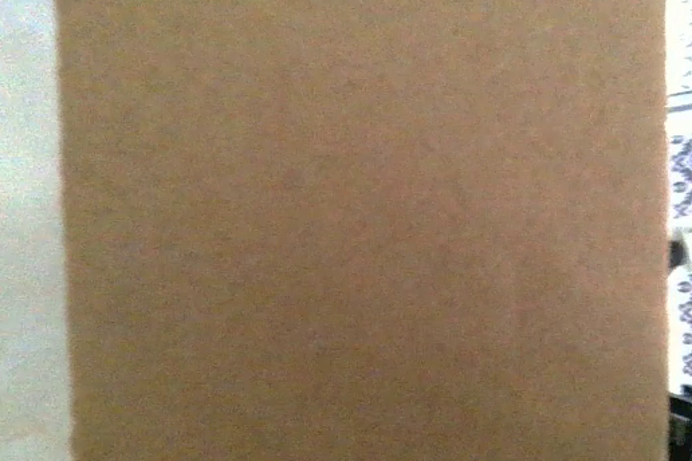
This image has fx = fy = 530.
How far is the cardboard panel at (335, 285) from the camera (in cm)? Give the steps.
Actual span ≈ 5.7 cm
Opposite edges: (69, 285), (663, 285)
Apparent span = 663 - 69 = 594 px
Distance from the camera = focal length · actual span / apparent span = 530 · 5.7 / 594 = 5.1 cm
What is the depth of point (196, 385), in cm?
5.0
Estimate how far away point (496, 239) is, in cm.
5.1
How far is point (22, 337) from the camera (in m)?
0.117
